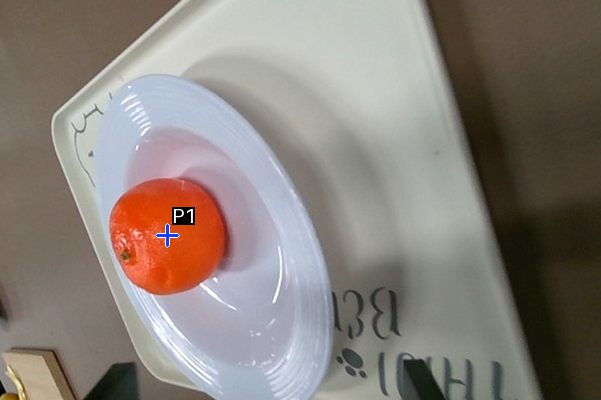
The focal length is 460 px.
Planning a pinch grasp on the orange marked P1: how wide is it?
Just about 6.8 cm.

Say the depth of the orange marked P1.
27.1 cm.

